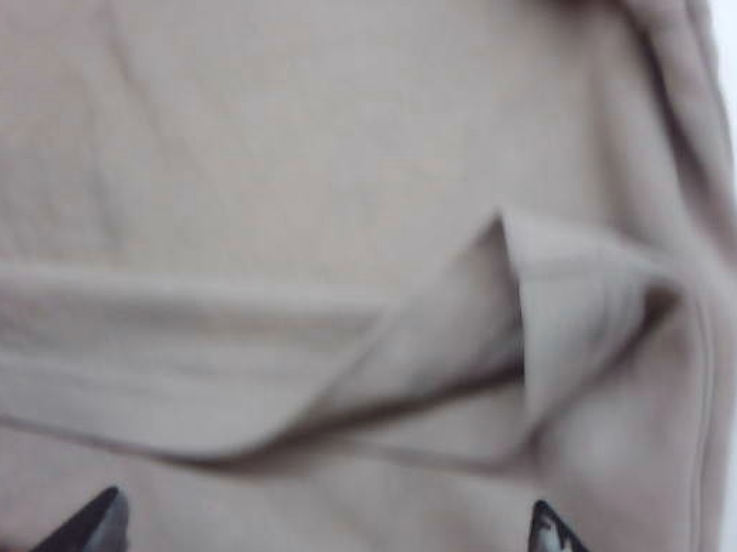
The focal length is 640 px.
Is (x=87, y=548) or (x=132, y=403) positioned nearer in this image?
(x=87, y=548)

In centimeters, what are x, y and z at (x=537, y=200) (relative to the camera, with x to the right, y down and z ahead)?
(5.0, -2.2, 18.8)

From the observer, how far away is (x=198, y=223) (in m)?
0.237

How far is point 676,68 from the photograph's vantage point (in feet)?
0.580

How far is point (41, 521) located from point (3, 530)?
1.9 cm

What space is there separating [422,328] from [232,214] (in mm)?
83

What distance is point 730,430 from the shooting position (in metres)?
0.161

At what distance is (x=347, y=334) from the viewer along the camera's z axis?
8.17 inches

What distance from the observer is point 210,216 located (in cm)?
23.5

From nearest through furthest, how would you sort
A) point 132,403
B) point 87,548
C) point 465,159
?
point 87,548, point 465,159, point 132,403

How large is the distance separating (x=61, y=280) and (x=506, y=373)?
179 mm

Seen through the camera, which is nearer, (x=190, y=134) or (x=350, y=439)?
(x=350, y=439)

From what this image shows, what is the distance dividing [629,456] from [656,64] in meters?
0.108

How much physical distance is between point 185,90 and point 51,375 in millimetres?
121

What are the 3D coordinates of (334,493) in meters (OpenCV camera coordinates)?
(-0.010, 0.067, 0.202)

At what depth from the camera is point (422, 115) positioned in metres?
0.207

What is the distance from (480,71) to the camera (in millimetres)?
201

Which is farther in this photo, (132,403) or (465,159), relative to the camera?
(132,403)

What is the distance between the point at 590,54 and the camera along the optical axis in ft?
0.615

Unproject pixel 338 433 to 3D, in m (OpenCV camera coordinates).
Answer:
(-0.009, 0.049, 0.203)

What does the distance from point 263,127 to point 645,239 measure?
13.4cm

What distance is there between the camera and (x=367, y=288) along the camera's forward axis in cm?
20.7

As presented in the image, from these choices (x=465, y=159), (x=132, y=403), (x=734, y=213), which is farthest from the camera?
(x=132, y=403)
